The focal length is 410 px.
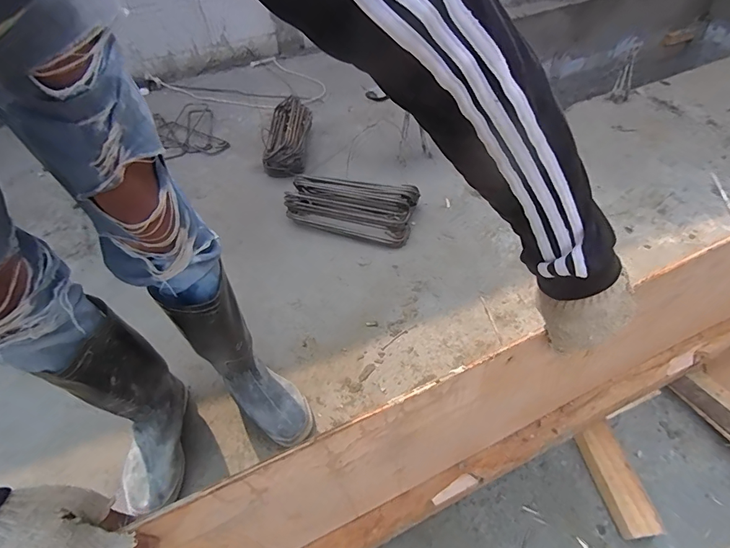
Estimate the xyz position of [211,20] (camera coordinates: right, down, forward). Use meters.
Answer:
(-0.792, -1.311, 2.135)

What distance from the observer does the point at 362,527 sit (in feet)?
2.041

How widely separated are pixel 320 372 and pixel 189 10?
2.104 meters

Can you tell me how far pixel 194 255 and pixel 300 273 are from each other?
22.22 inches

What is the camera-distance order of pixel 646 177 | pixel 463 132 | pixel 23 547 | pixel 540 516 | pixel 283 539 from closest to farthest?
pixel 463 132, pixel 23 547, pixel 283 539, pixel 540 516, pixel 646 177

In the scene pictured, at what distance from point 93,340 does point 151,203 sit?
0.754 ft

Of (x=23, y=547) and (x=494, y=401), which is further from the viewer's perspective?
(x=494, y=401)

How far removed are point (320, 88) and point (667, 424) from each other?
199.6 centimetres

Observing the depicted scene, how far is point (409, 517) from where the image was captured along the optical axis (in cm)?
63.2

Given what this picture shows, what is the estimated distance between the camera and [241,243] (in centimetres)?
119.2

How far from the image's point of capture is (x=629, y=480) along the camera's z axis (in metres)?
0.706

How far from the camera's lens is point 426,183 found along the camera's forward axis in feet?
4.663

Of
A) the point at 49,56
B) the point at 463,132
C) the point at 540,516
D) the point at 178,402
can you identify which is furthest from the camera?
the point at 178,402

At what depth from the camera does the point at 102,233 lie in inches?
20.81

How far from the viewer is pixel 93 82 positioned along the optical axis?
0.447 metres

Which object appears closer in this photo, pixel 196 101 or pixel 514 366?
pixel 514 366

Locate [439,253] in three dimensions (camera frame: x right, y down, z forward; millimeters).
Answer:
(212, -57, 1174)

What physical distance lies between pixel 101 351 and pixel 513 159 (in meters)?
0.602

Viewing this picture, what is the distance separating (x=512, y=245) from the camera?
1193 millimetres

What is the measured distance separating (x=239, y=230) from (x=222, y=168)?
1.399ft

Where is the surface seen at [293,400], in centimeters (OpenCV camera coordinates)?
(-14.4, 25.5, 83.1)

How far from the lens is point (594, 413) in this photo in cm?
70.8

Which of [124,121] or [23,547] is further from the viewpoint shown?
[124,121]
